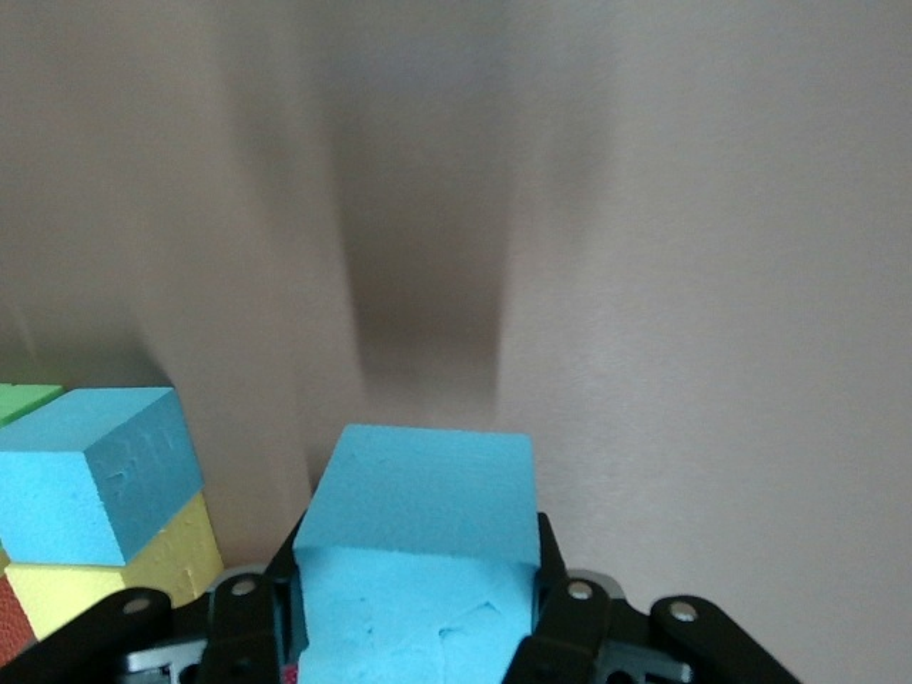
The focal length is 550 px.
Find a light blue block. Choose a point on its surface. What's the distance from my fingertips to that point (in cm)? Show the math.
Where the fingertips would meet: pixel (425, 557), depth ≈ 16.4 cm
Light blue block: pixel (416, 545), depth ≈ 12.4 cm
Ahead = object depth − fingertip depth = 12.4 − 16.4 = -4.0 cm
Right of the fingertips ≈ 0.1 cm
Down from the fingertips ≈ -1.8 cm
Total distance = √(ahead² + right² + down²) = √((-4.0)² + 0.1² + (-1.8)²) = 4.4 cm
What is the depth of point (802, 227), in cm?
20.9
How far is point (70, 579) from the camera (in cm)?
24.9
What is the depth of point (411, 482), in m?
0.147
